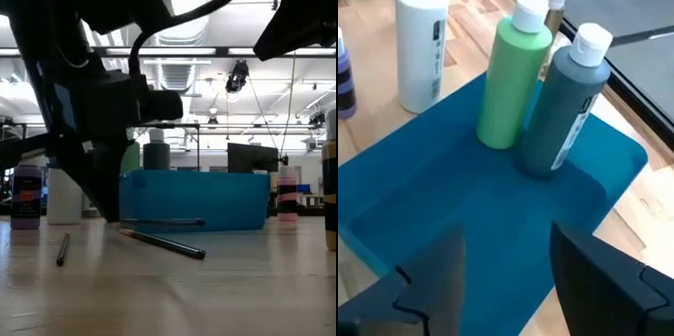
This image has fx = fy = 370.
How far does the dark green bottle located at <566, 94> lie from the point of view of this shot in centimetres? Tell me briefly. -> 31.3 cm.
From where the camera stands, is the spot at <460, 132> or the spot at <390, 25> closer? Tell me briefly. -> The spot at <460, 132> is closer to the camera.
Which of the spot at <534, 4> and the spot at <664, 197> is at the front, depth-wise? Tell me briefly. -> The spot at <534, 4> is closest.
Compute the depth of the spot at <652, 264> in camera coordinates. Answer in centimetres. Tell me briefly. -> 37.1 cm, roughly.
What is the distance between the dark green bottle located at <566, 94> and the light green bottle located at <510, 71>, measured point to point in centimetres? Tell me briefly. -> Estimated: 5.7 cm.
